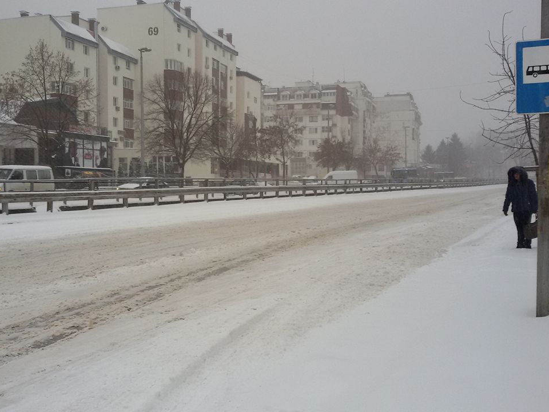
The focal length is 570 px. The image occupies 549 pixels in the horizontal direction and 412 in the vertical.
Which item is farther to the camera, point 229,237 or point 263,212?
point 263,212

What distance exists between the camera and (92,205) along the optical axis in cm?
2218

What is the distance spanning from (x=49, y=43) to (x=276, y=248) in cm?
5545

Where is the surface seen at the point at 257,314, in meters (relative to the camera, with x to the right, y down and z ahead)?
(-0.19, 1.13, 5.92)

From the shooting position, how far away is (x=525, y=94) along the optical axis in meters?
5.14

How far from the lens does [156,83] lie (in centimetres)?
5467

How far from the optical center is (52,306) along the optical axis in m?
6.16

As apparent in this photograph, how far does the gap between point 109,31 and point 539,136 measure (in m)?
72.3

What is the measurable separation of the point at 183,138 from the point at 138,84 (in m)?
23.8

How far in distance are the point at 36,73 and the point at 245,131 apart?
28.7 m

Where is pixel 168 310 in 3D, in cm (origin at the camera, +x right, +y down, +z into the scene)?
(-115, 114, 614)

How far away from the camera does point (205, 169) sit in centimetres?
7293

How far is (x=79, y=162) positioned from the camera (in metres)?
50.1

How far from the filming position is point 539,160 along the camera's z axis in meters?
5.23

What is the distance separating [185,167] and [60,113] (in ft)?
95.1

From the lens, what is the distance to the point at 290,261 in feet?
31.6

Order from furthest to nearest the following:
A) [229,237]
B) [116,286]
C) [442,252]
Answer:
[229,237], [442,252], [116,286]

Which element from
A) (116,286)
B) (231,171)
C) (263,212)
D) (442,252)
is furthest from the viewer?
(231,171)

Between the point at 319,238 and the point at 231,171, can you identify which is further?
the point at 231,171

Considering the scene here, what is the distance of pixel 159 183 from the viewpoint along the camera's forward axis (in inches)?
1270

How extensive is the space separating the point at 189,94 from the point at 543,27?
1868 inches

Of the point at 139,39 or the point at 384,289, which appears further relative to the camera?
the point at 139,39

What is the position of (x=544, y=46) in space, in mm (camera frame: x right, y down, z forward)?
(2330, -1382, 5038)
